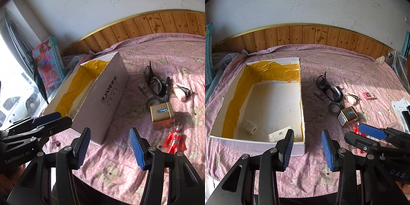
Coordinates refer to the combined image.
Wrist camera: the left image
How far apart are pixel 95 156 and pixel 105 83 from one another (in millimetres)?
202

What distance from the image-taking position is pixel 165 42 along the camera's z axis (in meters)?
0.437

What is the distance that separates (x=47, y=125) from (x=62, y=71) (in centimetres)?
80.9

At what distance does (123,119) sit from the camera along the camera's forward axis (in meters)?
0.274

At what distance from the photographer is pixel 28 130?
0.127m

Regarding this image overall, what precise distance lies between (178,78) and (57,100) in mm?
472

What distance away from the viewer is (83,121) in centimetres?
20.5

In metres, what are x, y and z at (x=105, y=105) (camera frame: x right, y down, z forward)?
(0.007, 0.009, 0.264)

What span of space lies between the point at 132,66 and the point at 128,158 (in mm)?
391

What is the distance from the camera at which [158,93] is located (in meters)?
0.244

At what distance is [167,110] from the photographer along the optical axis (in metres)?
0.173

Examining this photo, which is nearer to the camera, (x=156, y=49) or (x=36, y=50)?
(x=156, y=49)

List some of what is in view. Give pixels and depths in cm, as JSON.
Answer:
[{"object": "cardboard box", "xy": [108, 100], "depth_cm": 27.5}, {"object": "gold tin", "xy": [162, 115], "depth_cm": 17.5}]

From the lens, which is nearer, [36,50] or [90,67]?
[90,67]

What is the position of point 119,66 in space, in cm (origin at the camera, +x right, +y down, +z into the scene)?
(5.7, -12.8, 32.0)

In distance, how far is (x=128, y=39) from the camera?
1.926ft

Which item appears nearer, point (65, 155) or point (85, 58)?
point (65, 155)

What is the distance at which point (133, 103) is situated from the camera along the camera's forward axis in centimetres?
29.2
